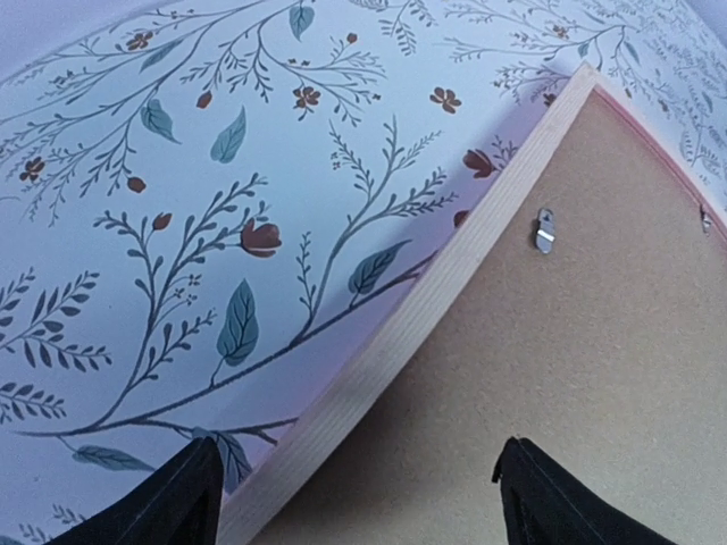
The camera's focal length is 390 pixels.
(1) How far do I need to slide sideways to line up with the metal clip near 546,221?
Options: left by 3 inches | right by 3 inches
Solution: right by 3 inches
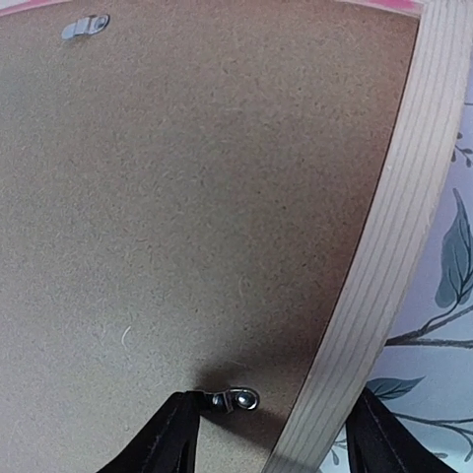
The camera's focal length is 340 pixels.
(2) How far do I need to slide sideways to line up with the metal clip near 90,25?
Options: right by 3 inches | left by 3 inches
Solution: left by 3 inches
